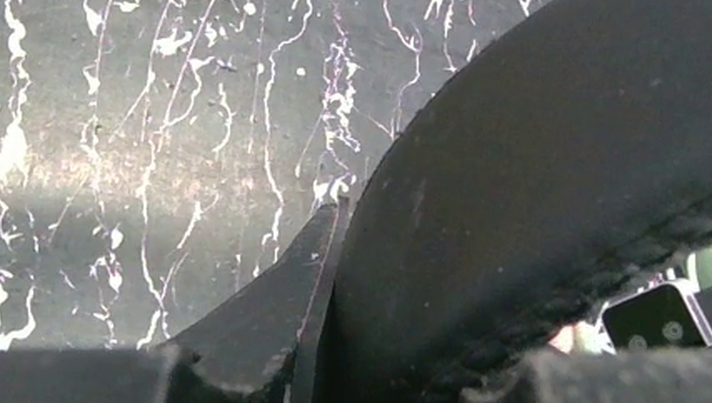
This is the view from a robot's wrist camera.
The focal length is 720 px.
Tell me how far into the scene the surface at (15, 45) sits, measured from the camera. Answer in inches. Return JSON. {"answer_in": 14.2}
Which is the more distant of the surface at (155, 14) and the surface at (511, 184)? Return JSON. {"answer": "surface at (155, 14)"}
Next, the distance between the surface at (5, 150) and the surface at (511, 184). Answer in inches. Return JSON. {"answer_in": 13.8}
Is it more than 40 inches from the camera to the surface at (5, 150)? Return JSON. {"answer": false}
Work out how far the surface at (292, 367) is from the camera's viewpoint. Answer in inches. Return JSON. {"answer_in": 3.2}
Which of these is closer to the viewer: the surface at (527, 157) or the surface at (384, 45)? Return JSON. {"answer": "surface at (527, 157)"}
